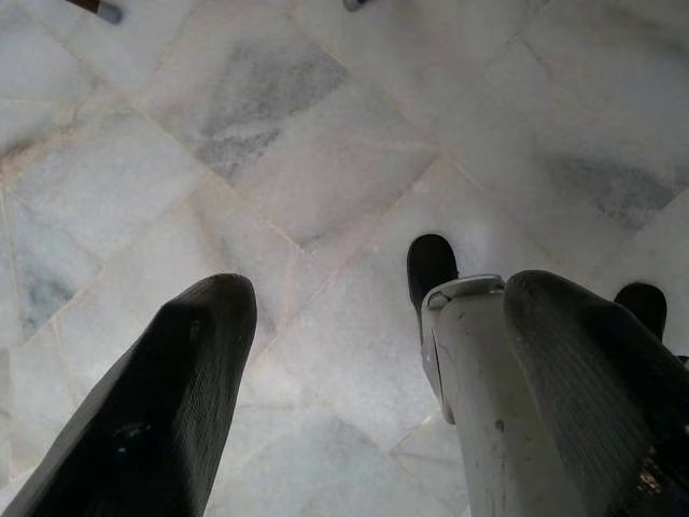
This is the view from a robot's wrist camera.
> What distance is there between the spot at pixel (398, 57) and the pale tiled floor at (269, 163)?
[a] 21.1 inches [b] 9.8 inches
b
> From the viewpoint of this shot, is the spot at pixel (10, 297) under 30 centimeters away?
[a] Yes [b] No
b
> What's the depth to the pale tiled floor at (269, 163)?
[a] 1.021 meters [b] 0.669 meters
b
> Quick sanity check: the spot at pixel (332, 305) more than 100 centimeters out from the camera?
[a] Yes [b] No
b
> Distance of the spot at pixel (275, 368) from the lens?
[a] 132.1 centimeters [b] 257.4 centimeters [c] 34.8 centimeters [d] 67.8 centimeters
d
